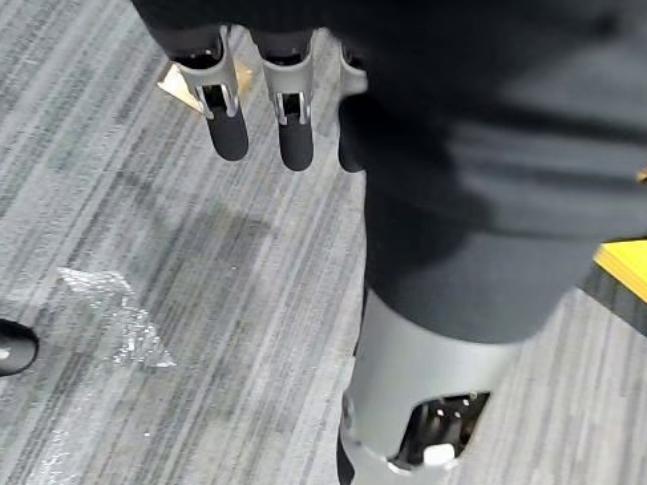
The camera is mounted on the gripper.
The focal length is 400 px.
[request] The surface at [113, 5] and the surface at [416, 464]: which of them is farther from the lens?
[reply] The surface at [113, 5]
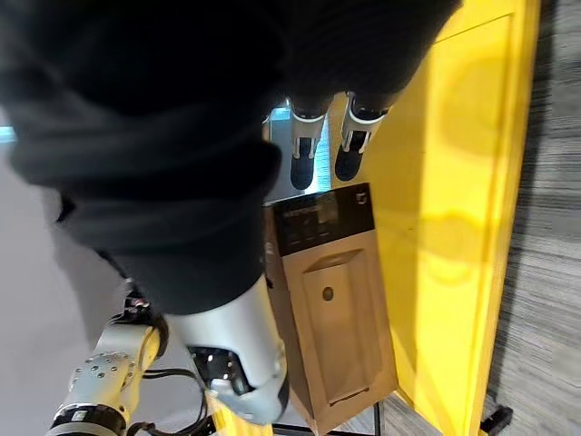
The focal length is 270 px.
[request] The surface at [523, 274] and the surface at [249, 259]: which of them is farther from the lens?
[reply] The surface at [523, 274]
